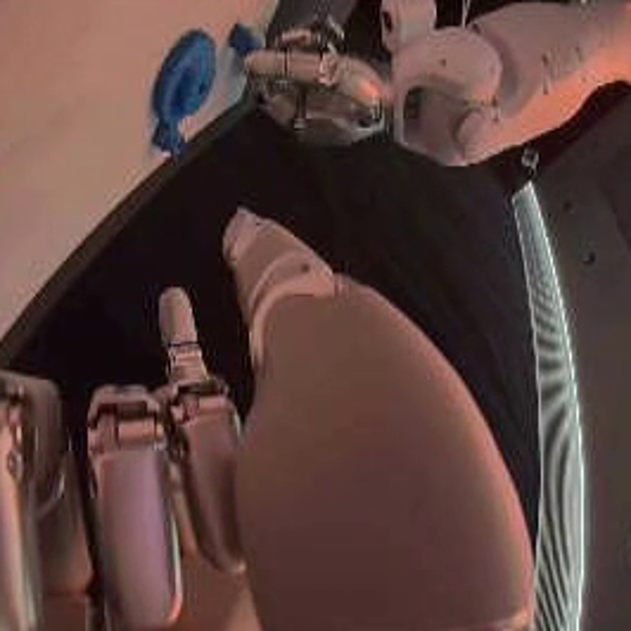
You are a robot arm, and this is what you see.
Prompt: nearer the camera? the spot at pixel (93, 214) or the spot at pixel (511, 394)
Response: spot at pixel (93, 214)

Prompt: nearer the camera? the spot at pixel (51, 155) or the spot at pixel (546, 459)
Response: spot at pixel (51, 155)

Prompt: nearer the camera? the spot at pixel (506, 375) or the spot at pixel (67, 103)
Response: spot at pixel (67, 103)

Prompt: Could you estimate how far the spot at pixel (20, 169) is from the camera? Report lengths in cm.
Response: 10.2

